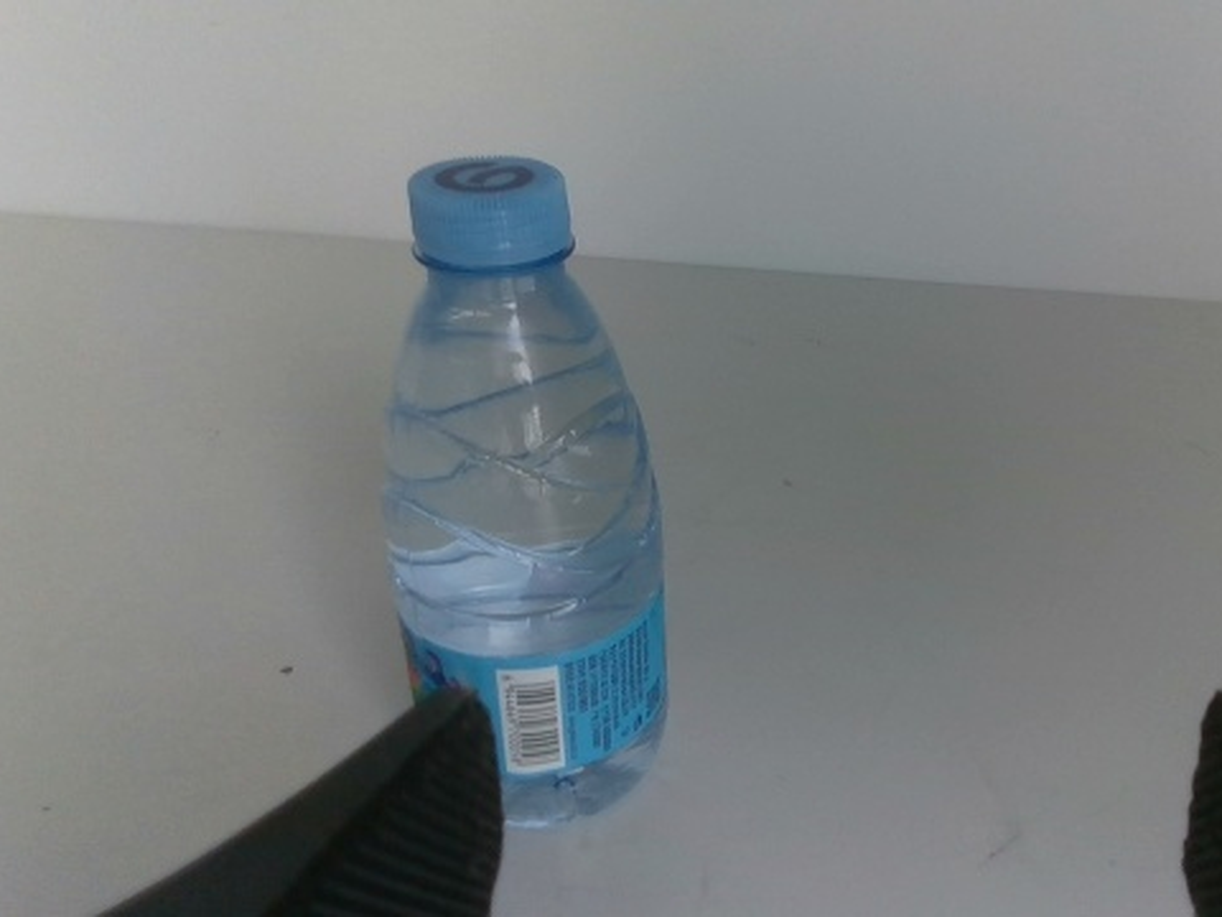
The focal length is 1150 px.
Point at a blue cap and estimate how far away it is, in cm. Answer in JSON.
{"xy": [490, 207], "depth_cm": 21.7}
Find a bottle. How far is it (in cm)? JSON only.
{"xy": [523, 508], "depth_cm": 24.6}
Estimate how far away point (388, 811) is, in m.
0.091
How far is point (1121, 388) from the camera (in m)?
0.550
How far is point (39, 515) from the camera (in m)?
0.409
